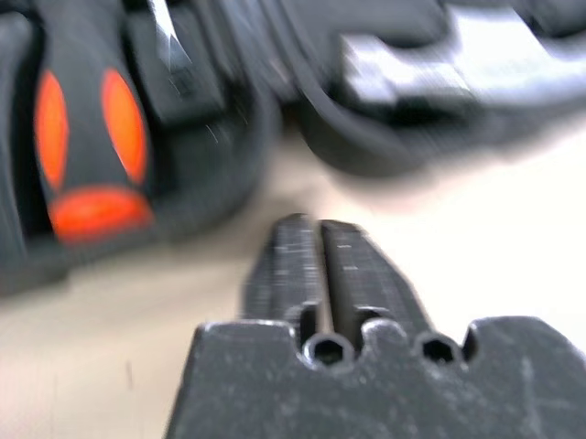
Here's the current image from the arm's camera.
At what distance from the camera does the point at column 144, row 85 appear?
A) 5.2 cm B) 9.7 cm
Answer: B
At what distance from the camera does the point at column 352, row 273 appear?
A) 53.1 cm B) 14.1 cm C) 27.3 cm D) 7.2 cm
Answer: D
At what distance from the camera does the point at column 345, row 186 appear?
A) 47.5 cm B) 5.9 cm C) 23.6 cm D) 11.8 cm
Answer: D
